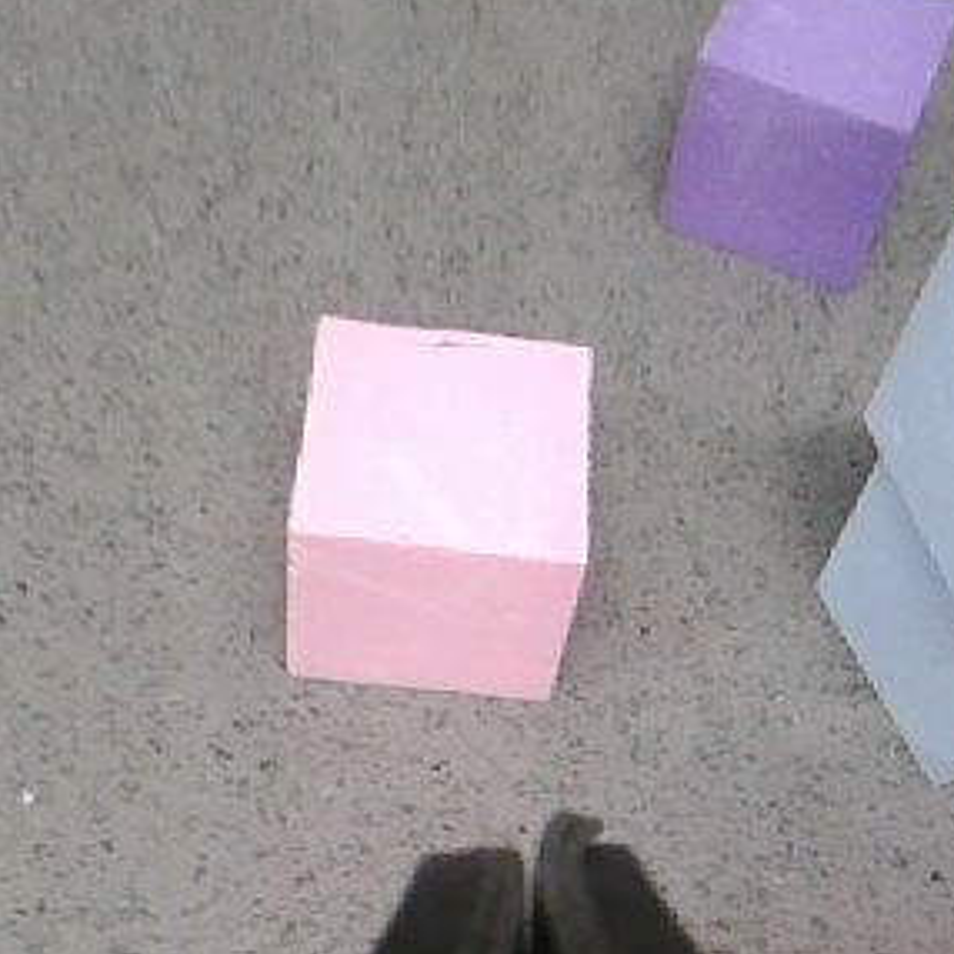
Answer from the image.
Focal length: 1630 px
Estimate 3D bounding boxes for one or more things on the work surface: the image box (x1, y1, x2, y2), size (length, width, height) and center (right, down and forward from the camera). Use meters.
- pink block: [287, 317, 590, 700]; [0.060, 0.060, 0.061]; [-0.009, 0.011, 0.372] m

